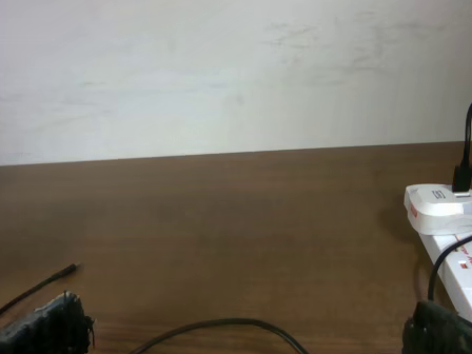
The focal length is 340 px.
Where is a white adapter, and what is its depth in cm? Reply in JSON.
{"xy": [446, 212], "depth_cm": 32.8}
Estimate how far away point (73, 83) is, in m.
0.603
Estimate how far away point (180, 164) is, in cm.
61.7
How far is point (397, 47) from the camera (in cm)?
53.1
